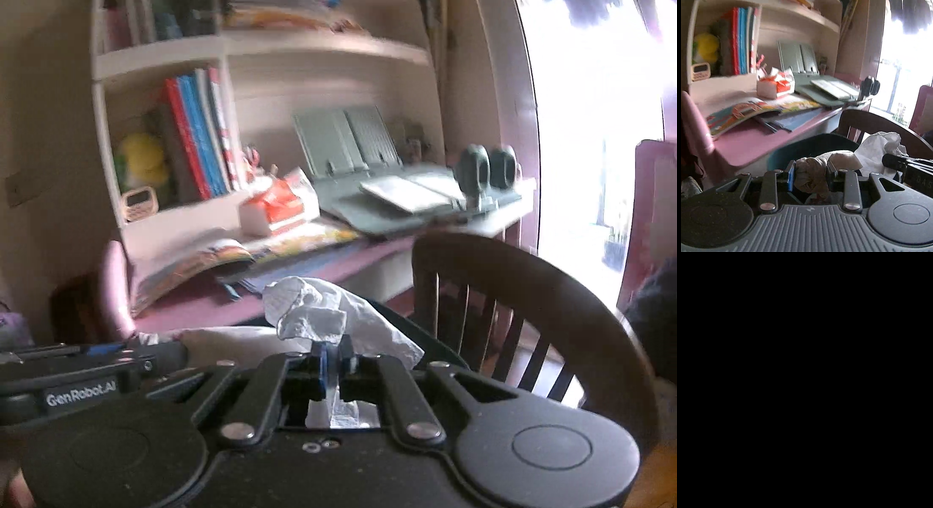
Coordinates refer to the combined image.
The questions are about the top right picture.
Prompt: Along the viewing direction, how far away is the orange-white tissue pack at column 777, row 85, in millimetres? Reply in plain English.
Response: Seen from the camera, the orange-white tissue pack at column 777, row 85 lies at a depth of 465mm.

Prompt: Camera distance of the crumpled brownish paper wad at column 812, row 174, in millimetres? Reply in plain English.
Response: The depth of the crumpled brownish paper wad at column 812, row 174 is 129mm.

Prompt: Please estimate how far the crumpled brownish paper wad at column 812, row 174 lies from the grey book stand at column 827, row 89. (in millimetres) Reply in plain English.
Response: The Euclidean distance from the crumpled brownish paper wad at column 812, row 174 to the grey book stand at column 827, row 89 measures 539mm.

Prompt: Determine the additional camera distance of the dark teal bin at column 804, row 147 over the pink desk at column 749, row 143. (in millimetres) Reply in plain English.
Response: The depth gap between the pink desk at column 749, row 143 and the farther dark teal bin at column 804, row 147 is 48mm.

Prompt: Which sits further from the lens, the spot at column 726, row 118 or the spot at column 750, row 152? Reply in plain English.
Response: When the spot at column 750, row 152 and the spot at column 726, row 118 are compared by camera distance, the farther is the spot at column 726, row 118.

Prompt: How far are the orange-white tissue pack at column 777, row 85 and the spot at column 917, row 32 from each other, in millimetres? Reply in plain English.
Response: The segment joining the orange-white tissue pack at column 777, row 85 and the spot at column 917, row 32 has a length of 1552mm.

